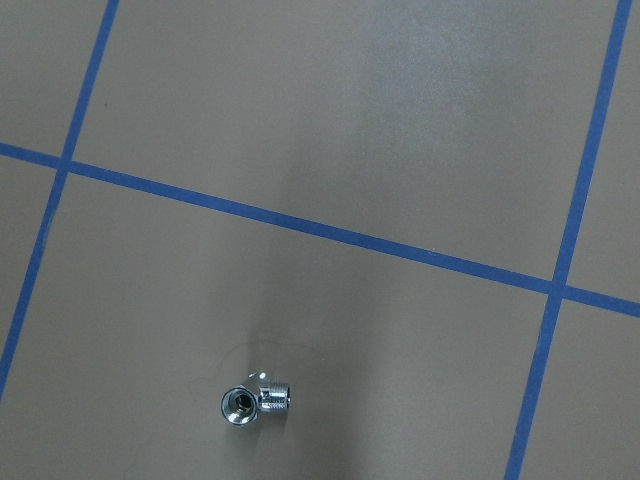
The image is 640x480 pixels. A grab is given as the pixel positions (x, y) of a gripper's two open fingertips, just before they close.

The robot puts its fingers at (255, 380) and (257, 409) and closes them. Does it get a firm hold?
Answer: No

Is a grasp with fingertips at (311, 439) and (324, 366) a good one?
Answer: No

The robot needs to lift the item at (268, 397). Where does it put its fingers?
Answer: [[254, 428], [265, 364]]

